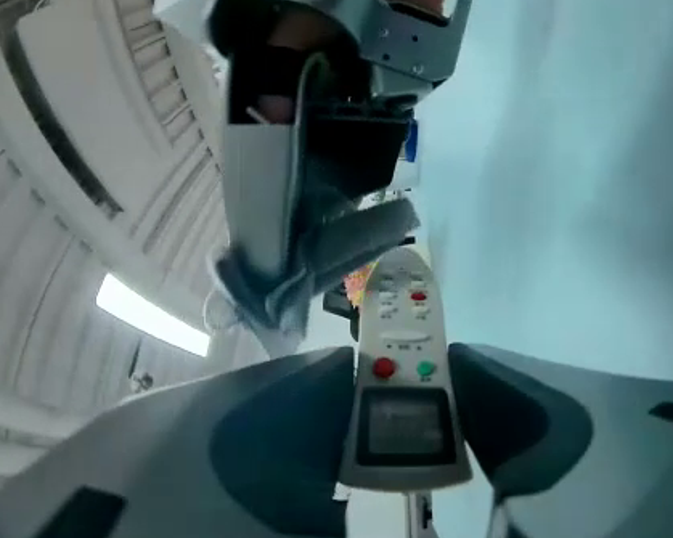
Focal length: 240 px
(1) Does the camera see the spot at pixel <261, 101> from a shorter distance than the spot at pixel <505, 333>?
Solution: yes
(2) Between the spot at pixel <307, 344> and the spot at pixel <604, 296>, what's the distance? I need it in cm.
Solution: ~344.9 cm
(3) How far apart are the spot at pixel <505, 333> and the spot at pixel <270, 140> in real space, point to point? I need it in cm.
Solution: ~25.9 cm
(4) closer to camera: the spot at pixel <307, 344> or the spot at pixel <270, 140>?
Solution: the spot at pixel <270, 140>
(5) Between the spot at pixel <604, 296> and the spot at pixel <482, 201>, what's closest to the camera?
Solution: the spot at pixel <604, 296>
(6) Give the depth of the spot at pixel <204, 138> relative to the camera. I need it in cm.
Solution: ~281.5 cm
